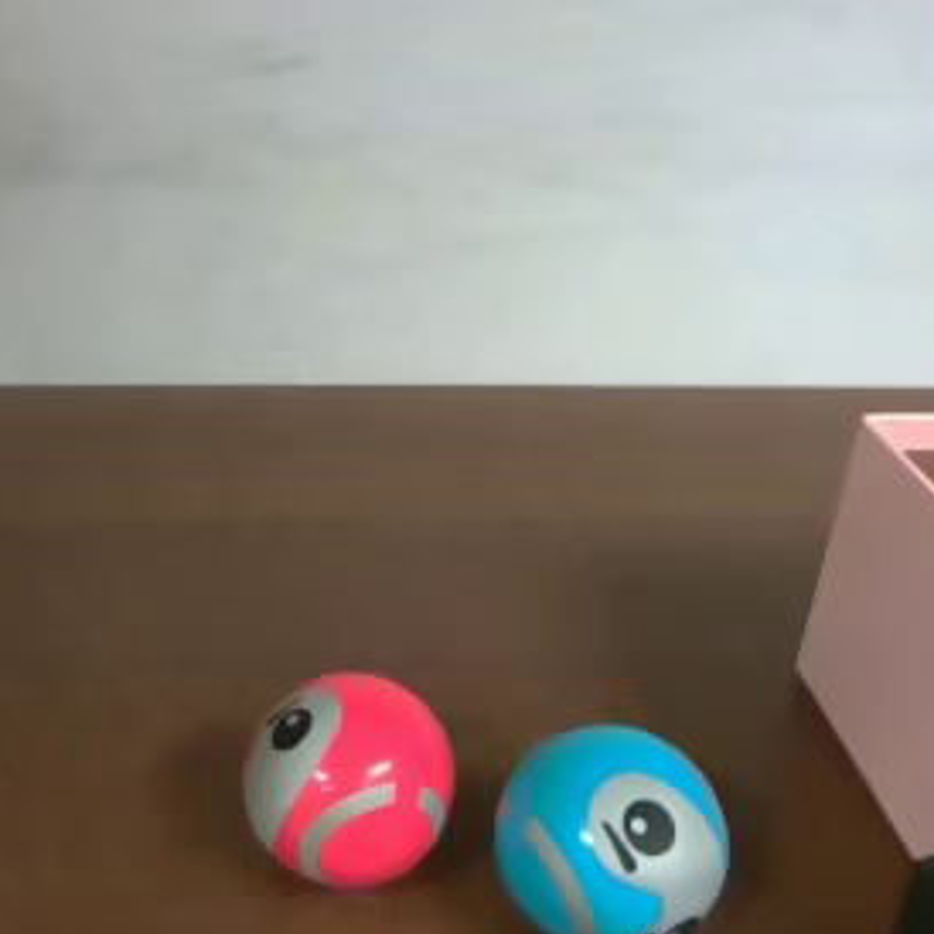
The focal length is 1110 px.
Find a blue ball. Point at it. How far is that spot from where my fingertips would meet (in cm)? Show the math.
Where the fingertips would meet: pixel (368, 922), depth ≈ 9.5 cm
Blue ball: pixel (615, 836), depth ≈ 26.7 cm
Ahead = object depth - fingertip depth = 26.7 - 9.5 = 17.2 cm
Right of the fingertips ≈ 5.8 cm
Down from the fingertips ≈ 4.0 cm
Distance = √(ahead² + right² + down²) = √(17.2² + 5.8² + 4.0²) = 18.6 cm
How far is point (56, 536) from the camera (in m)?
0.478
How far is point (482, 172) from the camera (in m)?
0.573
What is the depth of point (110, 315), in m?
0.604
